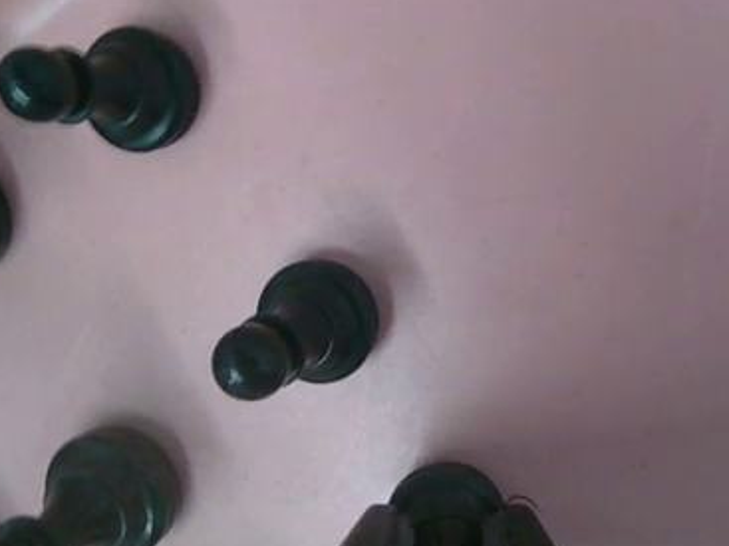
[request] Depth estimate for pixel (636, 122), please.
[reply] 3.3 in
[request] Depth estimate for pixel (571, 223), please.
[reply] 3.5 in
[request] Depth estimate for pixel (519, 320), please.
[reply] 3.7 in
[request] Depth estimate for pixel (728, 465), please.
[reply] 3.4 in
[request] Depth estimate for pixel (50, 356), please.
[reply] 4.7 in
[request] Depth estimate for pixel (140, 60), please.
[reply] 3.9 in
